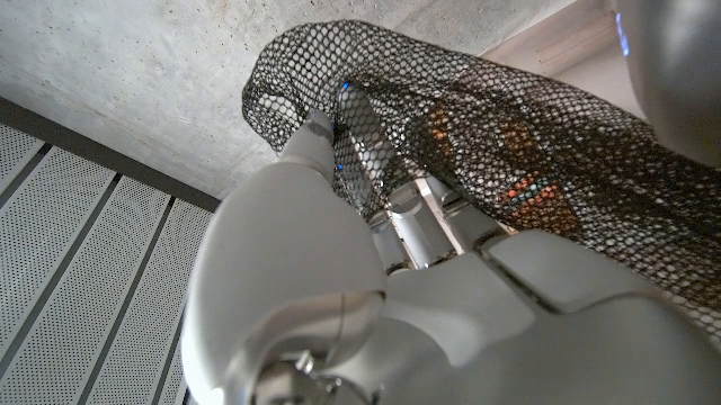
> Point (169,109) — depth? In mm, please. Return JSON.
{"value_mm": 849}
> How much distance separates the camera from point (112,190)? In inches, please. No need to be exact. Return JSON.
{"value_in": 38}
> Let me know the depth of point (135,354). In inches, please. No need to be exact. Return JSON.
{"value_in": 36}
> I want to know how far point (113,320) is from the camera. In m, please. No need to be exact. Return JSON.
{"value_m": 0.88}
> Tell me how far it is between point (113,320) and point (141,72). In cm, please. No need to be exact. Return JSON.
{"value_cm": 78}
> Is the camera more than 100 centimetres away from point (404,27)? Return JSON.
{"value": false}
